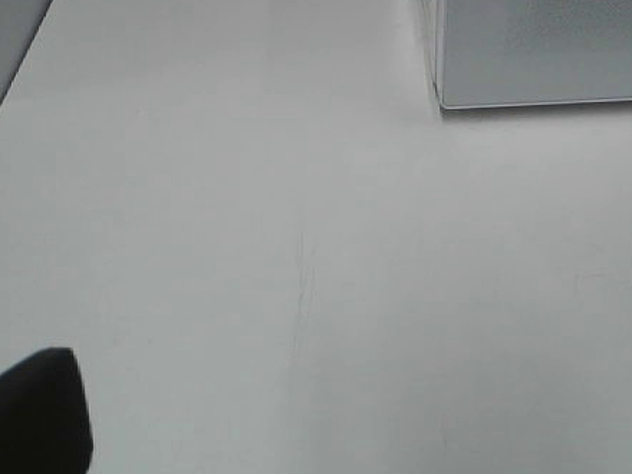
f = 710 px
With 20 centimetres more along my pointing direction, would I still be short of the white box-shaped microwave oven? Yes or no? Answer: yes
Vertical offset of the white box-shaped microwave oven w.r.t. gripper axis, tool frame. Use a full sentence. Answer: In the tool frame, the up-or-down offset from the tool line to the white box-shaped microwave oven is 3.7 centimetres up.
Relative to the gripper, is the white box-shaped microwave oven on the left? Yes or no? Answer: no
